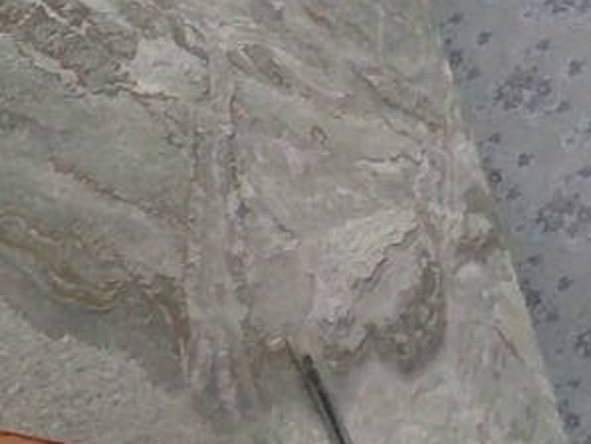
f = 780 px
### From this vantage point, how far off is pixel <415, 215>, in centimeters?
54.1 cm

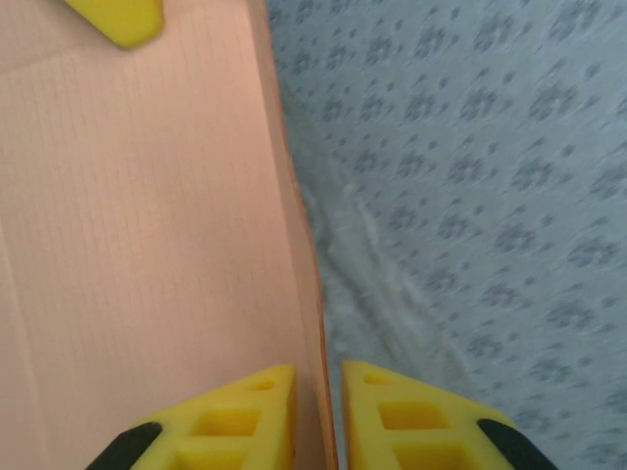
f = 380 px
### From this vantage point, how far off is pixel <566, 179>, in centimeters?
45.6 cm

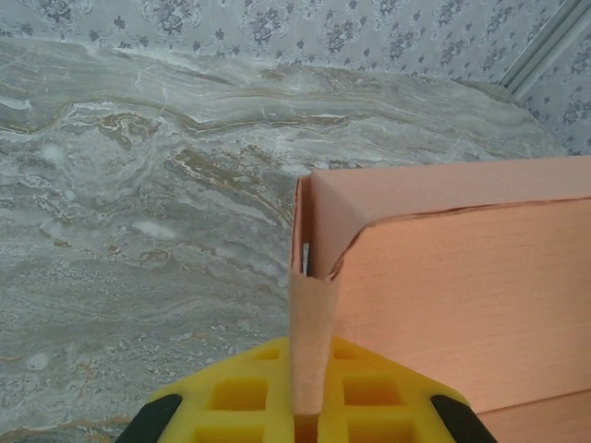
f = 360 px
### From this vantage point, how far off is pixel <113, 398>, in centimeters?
21.4 cm

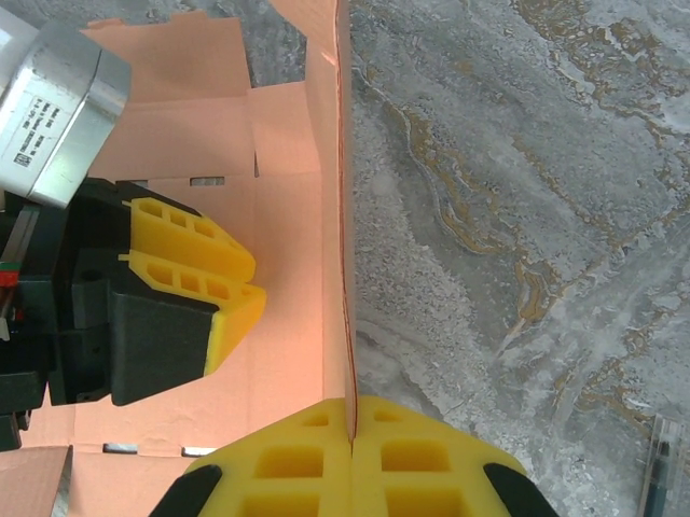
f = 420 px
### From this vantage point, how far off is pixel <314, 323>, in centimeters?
21.1 cm

